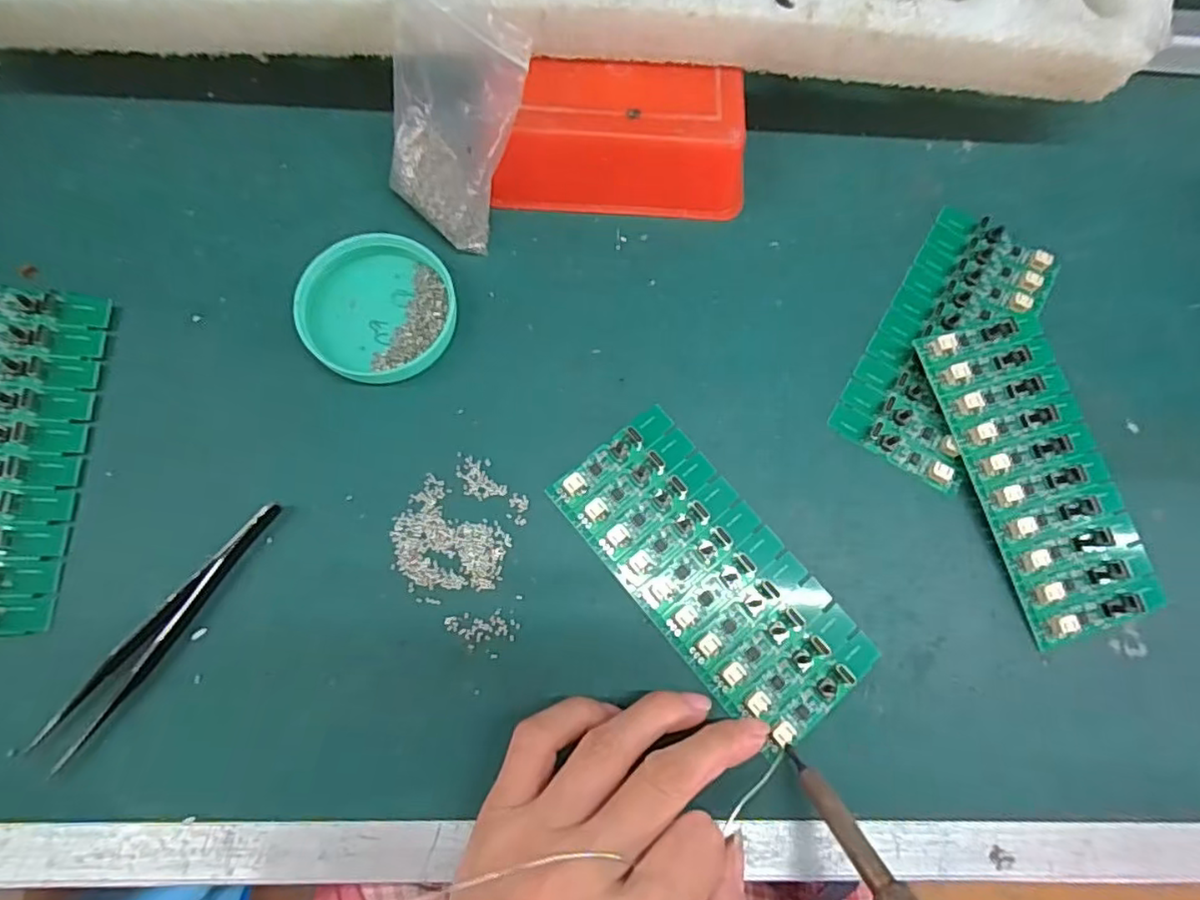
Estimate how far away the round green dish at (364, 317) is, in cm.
27.4
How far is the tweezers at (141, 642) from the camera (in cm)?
23.7
